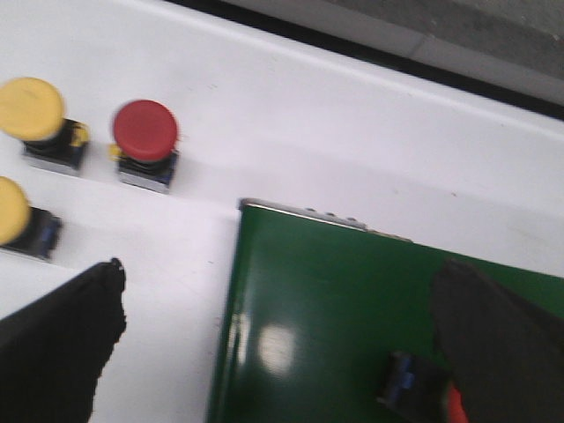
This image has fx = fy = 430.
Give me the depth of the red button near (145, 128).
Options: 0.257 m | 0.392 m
0.257 m
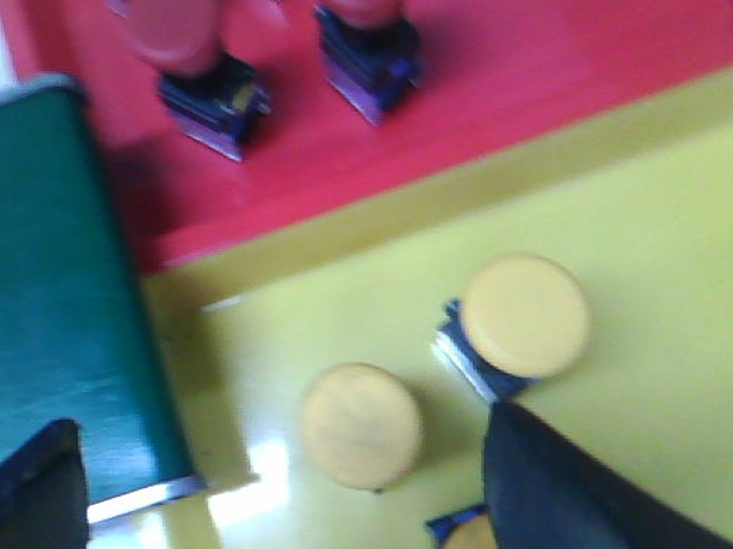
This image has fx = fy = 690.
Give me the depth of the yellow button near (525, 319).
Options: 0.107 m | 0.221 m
0.221 m
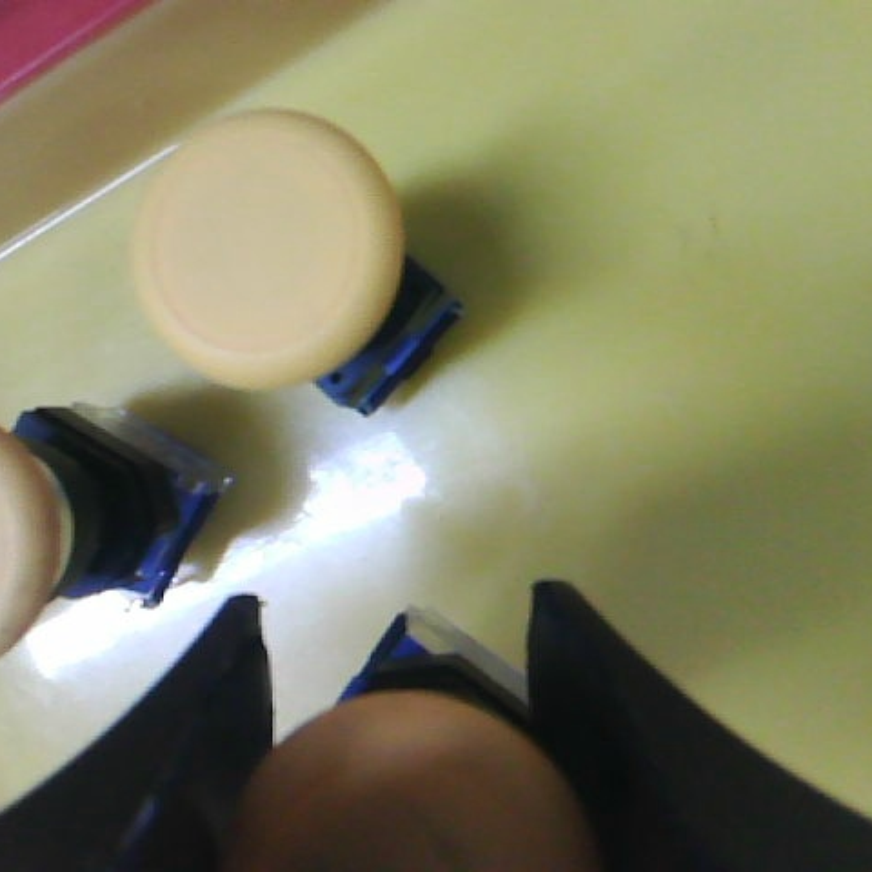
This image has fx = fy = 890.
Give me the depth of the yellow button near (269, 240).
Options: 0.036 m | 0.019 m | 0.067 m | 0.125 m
0.125 m
